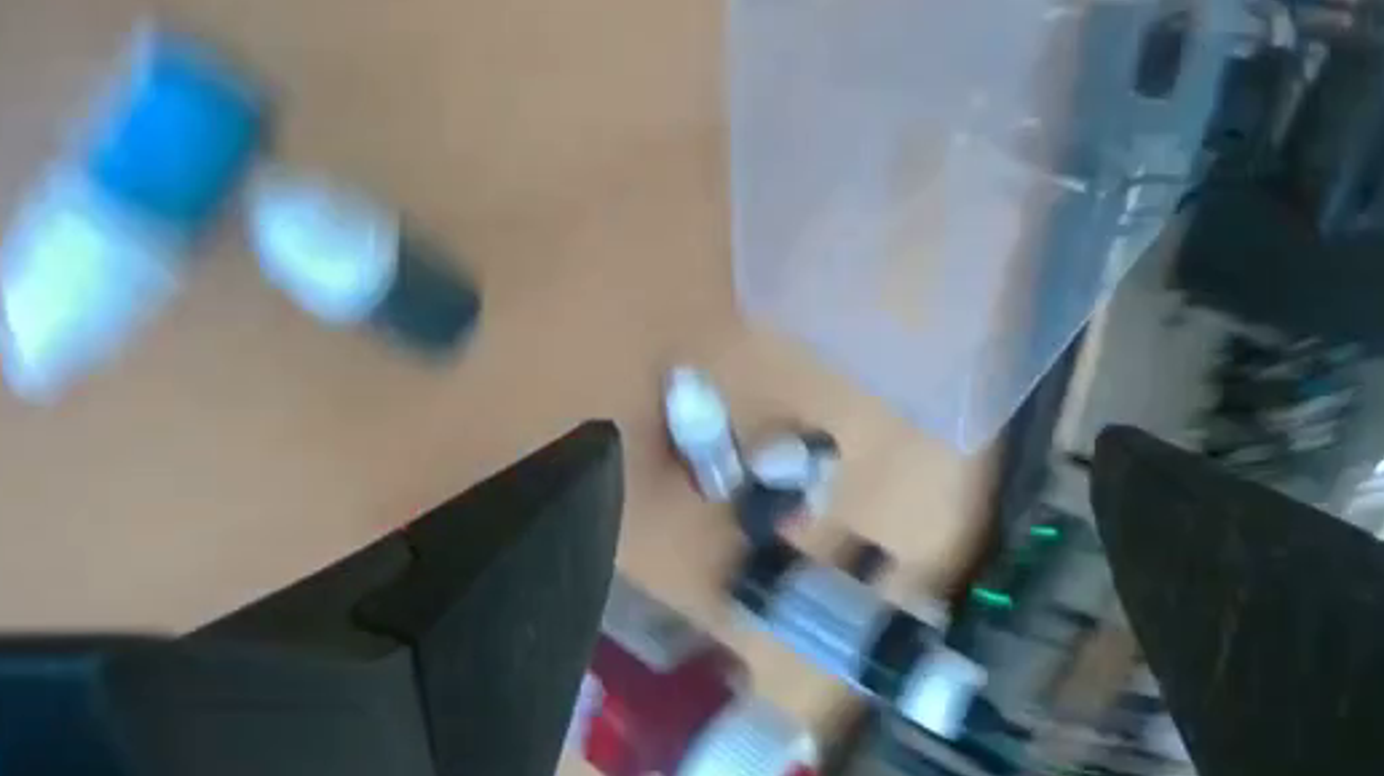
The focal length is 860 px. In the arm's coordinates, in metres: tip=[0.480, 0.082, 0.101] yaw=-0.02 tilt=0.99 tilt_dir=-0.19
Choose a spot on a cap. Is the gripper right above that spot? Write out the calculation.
Cap: at (753, 747)
Where the gripper would land: (428, 314)
Error right in the image ≈ 0.009 m
Error up in the image ≈ -0.077 m
Image right, in the arm's axes = (cos(yaw), sin(yaw)) = (cos(-0.02), sin(-0.02)) = (1.000, -0.020)
Image up, in the arm's axes = (-sin(yaw), cos(yaw)) = (0.020, 1.000)
Move = error right * image right + error up * image up = 0.009 * (1.000, -0.020) + (-0.077) * (0.020, 1.000) = (0.007, -0.077) m
New position = tip + move = (0.480, 0.082) + (0.007, -0.077) = (0.487, 0.005) m
Distance to move = sqrt(0.007^2 + (-0.077)^2) = 0.077 m
Lined up (within 0.02 m)? 0.077 >= 0.02, so no
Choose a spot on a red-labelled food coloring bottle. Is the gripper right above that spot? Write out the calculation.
Red-labelled food coloring bottle: at (700, 747)
Where the gripper would land: (428, 314)
Error right in the image ≈ 0.003 m
Error up in the image ≈ -0.077 m
Image right, in the arm's axes = (cos(yaw), sin(yaw)) = (cos(-0.02), sin(-0.02)) = (1.000, -0.020)
Image up, in the arm's axes = (-sin(yaw), cos(yaw)) = (0.020, 1.000)
Move = error right * image right + error up * image up = 0.003 * (1.000, -0.020) + (-0.077) * (0.020, 1.000) = (0.001, -0.077) m
New position = tip + move = (0.480, 0.082) + (0.001, -0.077) = (0.481, 0.005) m
Distance to move = sqrt(0.001^2 + (-0.077)^2) = 0.077 m
Lined up (within 0.02 m)? 0.077 >= 0.02, so no
